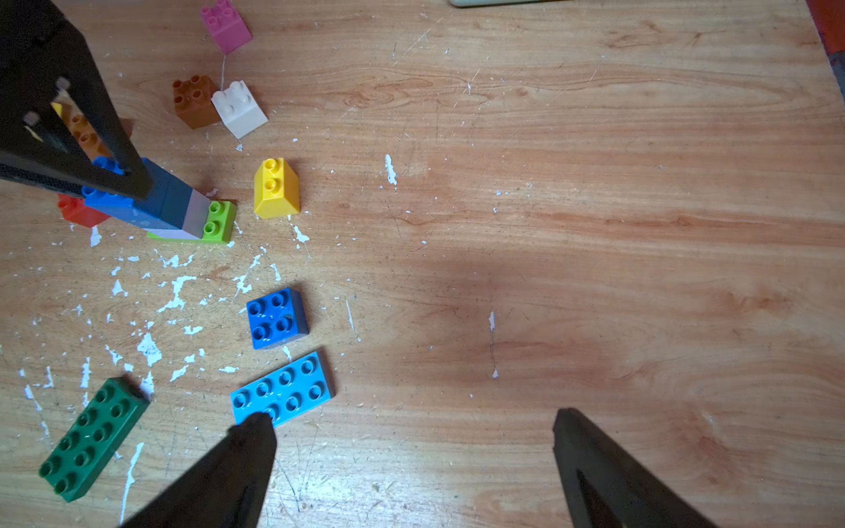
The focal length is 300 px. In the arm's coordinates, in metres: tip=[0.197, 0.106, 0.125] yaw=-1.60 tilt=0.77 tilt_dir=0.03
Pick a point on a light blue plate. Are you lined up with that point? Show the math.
Light blue plate: pixel (283, 388)
Spot straight below the gripper: (425, 388)
Gap right in the image ~ -0.096 m
Gap up in the image ~ 0.000 m
Image right, in the arm's axes = (cos(yaw), sin(yaw)) = (cos(-1.60), sin(-1.60)) = (-0.029, -1.000)
Image up, in the arm's axes = (-sin(yaw), cos(yaw)) = (1.000, -0.029)
Move = gap right * image right + gap up * image up = -0.096 * (-0.029, -1.000) + 0.000 * (1.000, -0.029) = (0.003, 0.096) m
Target = tip + move = (0.197, 0.106) + (0.003, 0.096) = (0.200, 0.202) m
Distance to move = sqrt(0.003**2 + 0.096**2) = 0.096 m
Lined up (within 0.02 m)? 0.096 >= 0.02, so no
